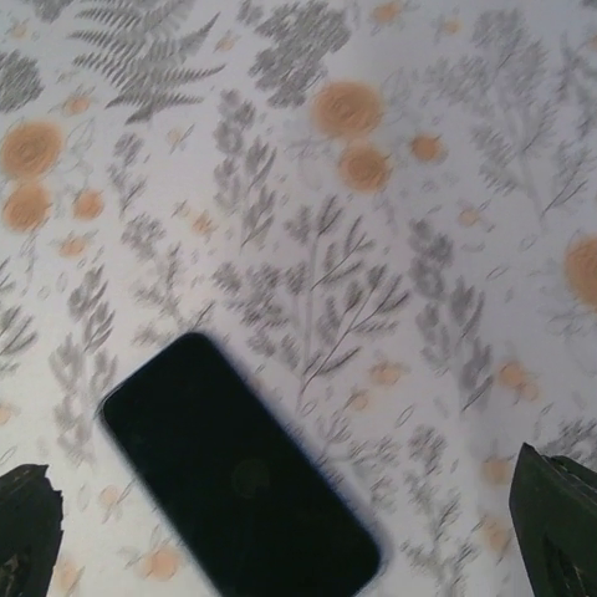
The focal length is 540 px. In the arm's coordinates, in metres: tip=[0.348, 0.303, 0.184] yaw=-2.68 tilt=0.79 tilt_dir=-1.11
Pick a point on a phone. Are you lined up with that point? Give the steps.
Phone: at (276, 540)
Spot straight below the gripper: (300, 495)
Error right in the picture ≈ -0.011 m
Error up in the picture ≈ -0.020 m
Picture right, in the arm's axes = (cos(yaw), sin(yaw)) = (cos(-2.68), sin(-2.68)) = (-0.895, -0.445)
Picture up, in the arm's axes = (-sin(yaw), cos(yaw)) = (0.445, -0.895)
Move = error right × picture right + error up × picture up = -0.011 × (-0.895, -0.445) + (-0.020) × (0.445, -0.895) = (0.001, 0.023) m
New position = tip + move = (0.348, 0.303) + (0.001, 0.023) = (0.349, 0.326) m
Distance to move = √(0.001² + 0.023²) = 0.023 m
Lined up (within 0.02 m)? 0.023 ≥ 0.02, so no
